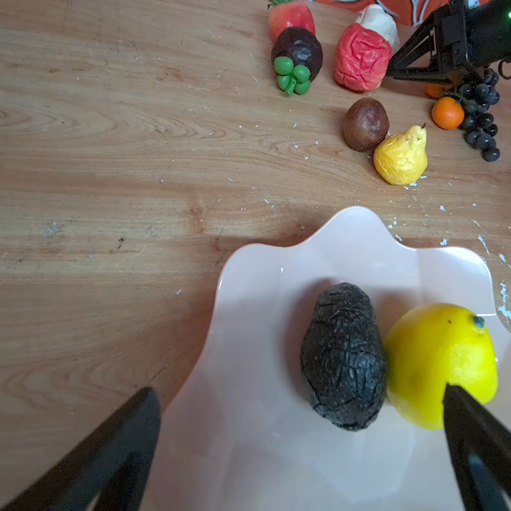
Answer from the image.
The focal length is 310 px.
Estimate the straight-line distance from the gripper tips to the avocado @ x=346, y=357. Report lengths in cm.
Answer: approx 9.1 centimeters
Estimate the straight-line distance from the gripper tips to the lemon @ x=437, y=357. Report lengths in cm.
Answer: approx 11.1 centimeters
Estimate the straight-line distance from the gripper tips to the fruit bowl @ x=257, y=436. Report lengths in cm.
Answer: approx 11.6 centimeters
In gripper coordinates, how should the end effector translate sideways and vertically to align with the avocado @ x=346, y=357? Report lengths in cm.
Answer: right by 2.9 centimeters / down by 5.5 centimeters
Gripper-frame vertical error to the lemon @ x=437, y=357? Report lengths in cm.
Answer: down by 5.0 centimeters
